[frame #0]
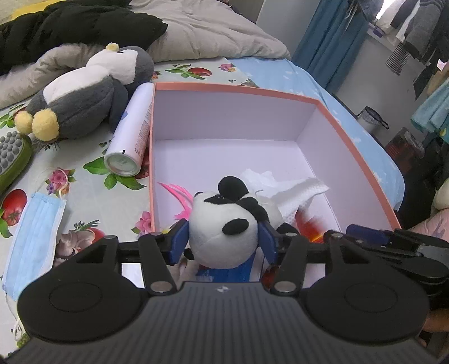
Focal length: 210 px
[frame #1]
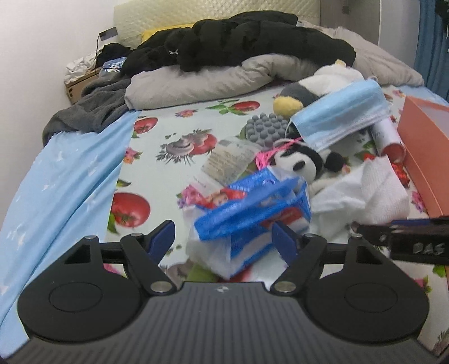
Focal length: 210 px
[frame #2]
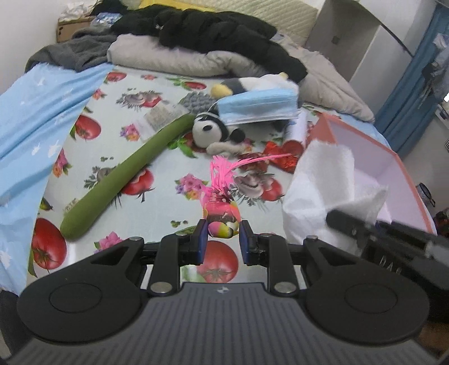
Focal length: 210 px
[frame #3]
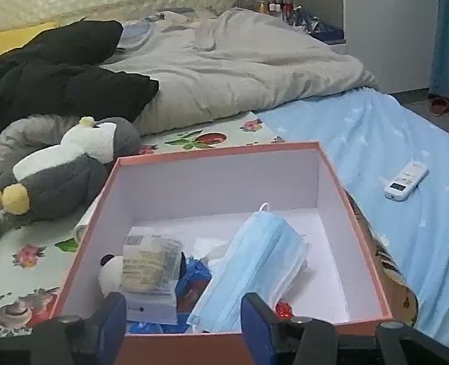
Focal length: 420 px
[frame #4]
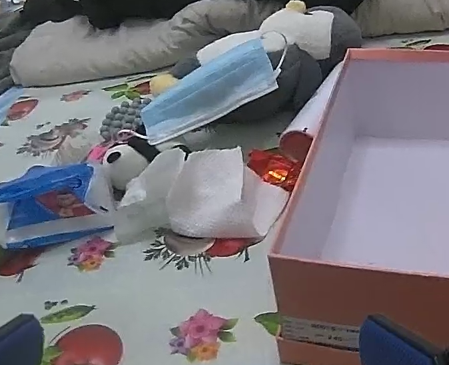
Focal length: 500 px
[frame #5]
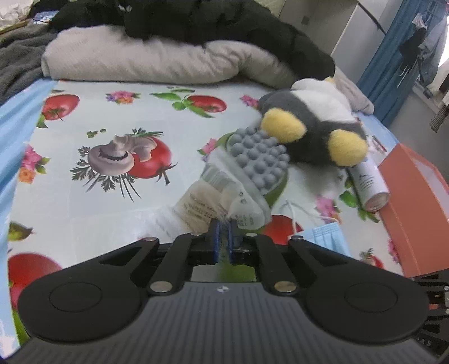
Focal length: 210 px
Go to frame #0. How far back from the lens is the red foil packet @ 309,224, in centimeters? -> 32.5 centimeters
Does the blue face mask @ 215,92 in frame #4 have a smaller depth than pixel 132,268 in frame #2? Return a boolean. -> false
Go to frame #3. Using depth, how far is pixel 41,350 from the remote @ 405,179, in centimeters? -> 71.9 centimeters
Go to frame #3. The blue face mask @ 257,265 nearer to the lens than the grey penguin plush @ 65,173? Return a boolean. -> true
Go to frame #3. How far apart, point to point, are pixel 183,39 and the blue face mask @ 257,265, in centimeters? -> 101.6 centimeters
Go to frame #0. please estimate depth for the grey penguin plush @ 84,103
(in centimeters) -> 25.4 centimeters
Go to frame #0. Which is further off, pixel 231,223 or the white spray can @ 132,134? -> the white spray can @ 132,134
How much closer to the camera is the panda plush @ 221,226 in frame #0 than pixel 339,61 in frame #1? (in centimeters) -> 27.5 centimeters
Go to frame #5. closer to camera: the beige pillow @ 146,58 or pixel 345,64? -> the beige pillow @ 146,58
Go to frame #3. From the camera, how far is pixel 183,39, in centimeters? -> 129.2 centimeters
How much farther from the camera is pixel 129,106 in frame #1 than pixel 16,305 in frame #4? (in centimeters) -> 9.1 centimeters
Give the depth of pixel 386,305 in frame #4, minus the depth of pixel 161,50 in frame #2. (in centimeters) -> -34.0 centimeters
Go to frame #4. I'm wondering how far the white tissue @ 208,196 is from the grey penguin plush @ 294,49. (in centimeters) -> 26.6 centimeters
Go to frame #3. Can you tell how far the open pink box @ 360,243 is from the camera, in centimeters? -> 41.6 centimeters
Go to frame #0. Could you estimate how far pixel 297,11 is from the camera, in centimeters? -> 150.3 centimeters
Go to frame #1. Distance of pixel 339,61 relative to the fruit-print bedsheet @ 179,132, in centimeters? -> 42.8 centimeters
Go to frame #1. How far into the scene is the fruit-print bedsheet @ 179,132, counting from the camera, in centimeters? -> 44.0 centimeters
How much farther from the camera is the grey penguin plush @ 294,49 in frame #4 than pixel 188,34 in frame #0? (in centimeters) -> 13.3 centimeters
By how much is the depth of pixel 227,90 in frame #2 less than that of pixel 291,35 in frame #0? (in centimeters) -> 127.8 centimeters
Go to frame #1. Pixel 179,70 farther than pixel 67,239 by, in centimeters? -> 33.7 centimeters
